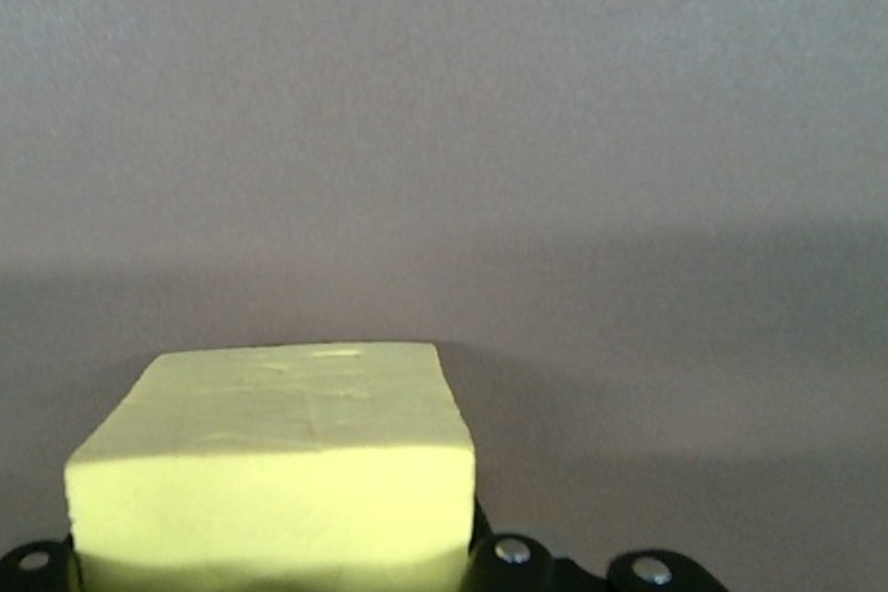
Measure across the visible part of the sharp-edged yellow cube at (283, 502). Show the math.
Physical size ≈ 6.1 cm
Opposite edges: (69, 502), (472, 502)
Size in the image = 472 - 69 = 403 px
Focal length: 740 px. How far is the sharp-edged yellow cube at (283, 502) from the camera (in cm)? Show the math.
Depth = focal length · physical size / size in the image = 740 · 6.1 / 403 = 11.2 cm
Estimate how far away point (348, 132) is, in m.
0.173
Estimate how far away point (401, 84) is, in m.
0.172
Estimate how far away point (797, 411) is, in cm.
17.2
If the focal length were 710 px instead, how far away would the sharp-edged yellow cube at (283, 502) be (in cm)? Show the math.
Depth = focal length · physical size / size in the image = 710 · 6.1 / 403 = 10.7 cm
